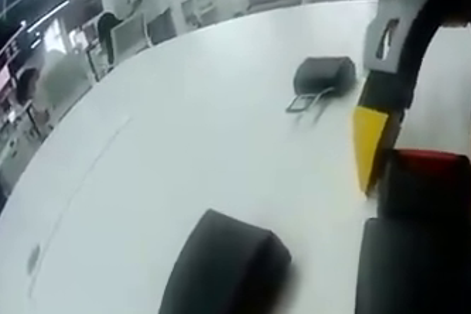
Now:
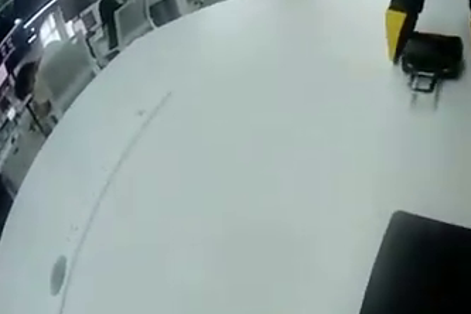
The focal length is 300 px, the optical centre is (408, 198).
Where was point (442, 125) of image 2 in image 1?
[304, 138]
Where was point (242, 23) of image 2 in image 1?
[200, 52]
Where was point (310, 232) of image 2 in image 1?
[177, 227]
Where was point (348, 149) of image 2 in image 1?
[224, 162]
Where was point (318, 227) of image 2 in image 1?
[183, 223]
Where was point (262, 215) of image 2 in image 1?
[154, 214]
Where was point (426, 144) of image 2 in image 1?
[282, 156]
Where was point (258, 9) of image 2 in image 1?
[218, 38]
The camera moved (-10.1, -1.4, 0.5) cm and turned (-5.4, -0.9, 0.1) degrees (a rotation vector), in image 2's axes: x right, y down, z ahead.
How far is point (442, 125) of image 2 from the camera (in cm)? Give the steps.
Same point in image 1: (304, 138)
Lens distortion: too large to triangulate
Depth: about 21.0 cm
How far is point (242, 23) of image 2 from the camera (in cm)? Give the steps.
Same point in image 1: (200, 52)
Lens distortion: too large to triangulate
Depth: about 38.2 cm
